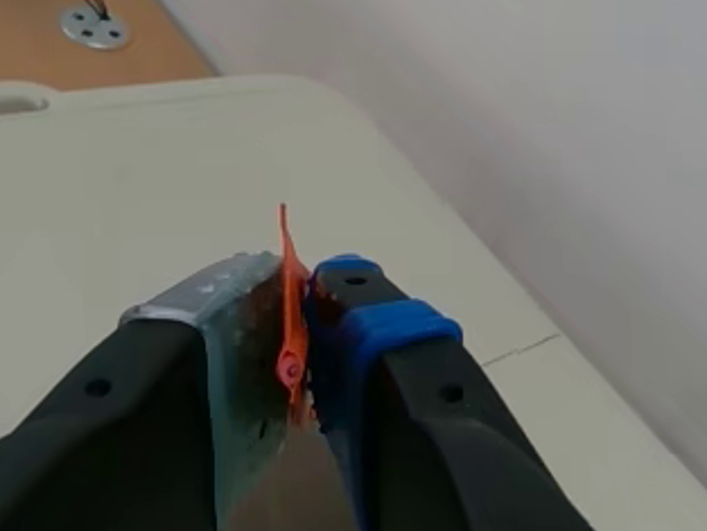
The picture puts the point at (109, 394) at a depth of 0.09m.
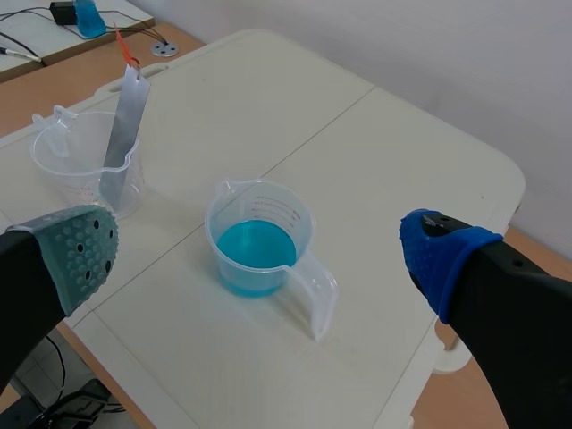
The picture puts the point at (553, 222) at a depth of 0.67m.
